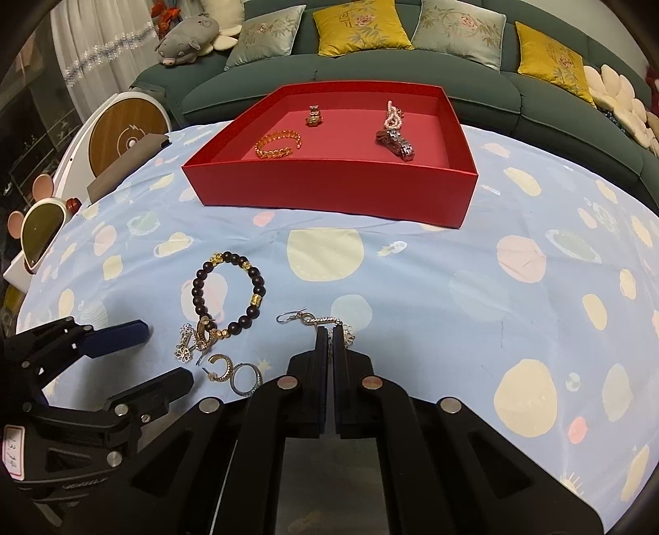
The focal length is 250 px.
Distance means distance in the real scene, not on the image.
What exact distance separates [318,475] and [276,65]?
3.855ft

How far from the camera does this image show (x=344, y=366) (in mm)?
90

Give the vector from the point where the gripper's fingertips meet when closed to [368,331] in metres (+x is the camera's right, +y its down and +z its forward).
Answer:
(0.021, 0.000, 0.009)

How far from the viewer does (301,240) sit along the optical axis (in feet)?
0.580

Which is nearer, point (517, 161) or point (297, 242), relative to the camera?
point (297, 242)

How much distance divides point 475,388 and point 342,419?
0.284 feet

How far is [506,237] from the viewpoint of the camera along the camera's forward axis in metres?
0.162

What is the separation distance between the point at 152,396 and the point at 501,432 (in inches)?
7.08

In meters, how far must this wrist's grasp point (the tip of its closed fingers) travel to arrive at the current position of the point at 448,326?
0.067

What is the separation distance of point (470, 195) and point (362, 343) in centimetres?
11.7

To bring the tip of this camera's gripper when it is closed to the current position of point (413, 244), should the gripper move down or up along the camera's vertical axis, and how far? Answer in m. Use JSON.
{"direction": "up", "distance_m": 0.052}

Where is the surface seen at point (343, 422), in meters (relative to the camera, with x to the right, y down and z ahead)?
(0.004, 0.047, 0.066)

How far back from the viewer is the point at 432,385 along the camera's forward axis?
114 mm

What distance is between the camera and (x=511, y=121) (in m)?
0.565

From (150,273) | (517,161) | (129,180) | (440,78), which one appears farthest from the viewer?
(440,78)

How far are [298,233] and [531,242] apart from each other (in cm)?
18.6

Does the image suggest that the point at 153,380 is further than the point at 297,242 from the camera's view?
No

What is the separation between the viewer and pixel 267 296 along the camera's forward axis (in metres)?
0.160

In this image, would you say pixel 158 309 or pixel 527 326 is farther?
pixel 158 309

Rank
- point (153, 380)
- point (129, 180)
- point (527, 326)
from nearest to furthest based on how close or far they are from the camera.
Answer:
point (153, 380) < point (527, 326) < point (129, 180)

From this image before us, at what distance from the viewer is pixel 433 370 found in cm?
11.9

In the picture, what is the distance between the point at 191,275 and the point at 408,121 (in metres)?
0.314

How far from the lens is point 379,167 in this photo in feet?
0.490

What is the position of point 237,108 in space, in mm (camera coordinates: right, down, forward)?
(-377, -644, 835)

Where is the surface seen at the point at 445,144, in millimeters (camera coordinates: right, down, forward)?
(131, -139, 241)

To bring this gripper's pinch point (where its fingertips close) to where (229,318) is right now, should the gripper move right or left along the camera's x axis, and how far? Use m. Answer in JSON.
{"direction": "left", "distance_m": 0.067}

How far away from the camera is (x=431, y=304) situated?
0.141 m
